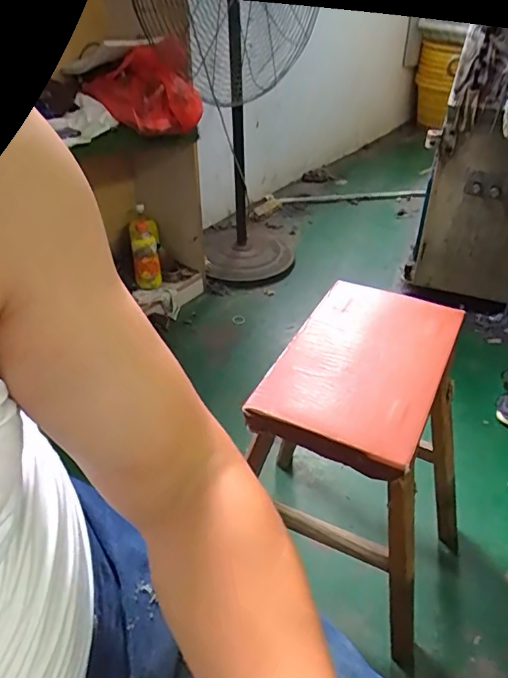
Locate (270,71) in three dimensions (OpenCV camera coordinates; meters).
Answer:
(0.056, -0.881, 1.719)

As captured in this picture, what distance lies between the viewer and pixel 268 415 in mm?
692

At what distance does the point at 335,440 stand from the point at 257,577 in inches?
15.02

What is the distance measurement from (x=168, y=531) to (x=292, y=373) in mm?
457

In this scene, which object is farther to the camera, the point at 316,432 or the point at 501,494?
the point at 501,494

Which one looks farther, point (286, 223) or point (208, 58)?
point (286, 223)

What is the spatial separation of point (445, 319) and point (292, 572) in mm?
659

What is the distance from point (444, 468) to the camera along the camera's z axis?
3.251 ft

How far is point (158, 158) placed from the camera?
5.334ft

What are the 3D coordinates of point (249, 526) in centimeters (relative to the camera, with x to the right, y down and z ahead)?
(-0.2, 10.7, 29.8)

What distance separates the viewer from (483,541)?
109.8 cm

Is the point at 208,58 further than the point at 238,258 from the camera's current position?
No

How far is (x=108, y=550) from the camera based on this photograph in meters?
0.426

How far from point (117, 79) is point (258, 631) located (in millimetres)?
1464

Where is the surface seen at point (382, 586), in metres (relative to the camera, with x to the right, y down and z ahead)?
(0.201, 0.388, 0.817)

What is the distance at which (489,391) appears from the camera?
4.887 feet

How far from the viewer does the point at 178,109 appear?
55.09 inches

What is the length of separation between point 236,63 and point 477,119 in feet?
2.545

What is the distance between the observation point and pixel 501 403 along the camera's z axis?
1.405 metres

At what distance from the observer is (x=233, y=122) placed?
5.958 feet

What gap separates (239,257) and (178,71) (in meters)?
0.823

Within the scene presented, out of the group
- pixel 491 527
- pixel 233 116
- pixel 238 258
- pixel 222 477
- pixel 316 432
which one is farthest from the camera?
pixel 238 258

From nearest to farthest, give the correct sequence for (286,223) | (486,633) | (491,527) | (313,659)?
(313,659) → (486,633) → (491,527) → (286,223)
